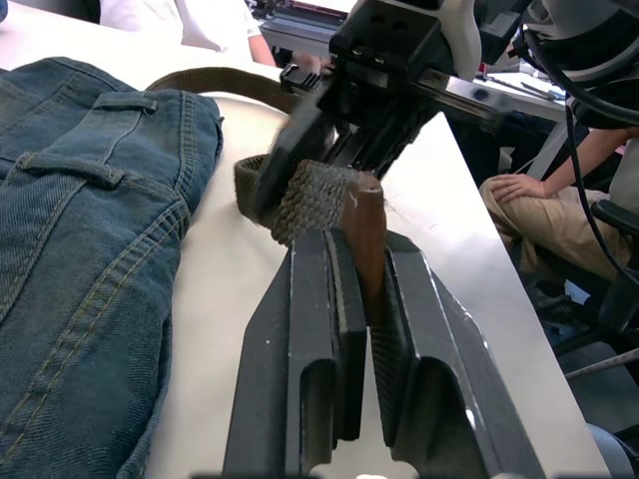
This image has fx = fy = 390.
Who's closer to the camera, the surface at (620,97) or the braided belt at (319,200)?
braided belt at (319,200)
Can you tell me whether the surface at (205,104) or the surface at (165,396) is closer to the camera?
surface at (165,396)
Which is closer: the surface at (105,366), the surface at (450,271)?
surface at (105,366)
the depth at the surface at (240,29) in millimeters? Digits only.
854
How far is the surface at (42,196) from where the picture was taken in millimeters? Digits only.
218
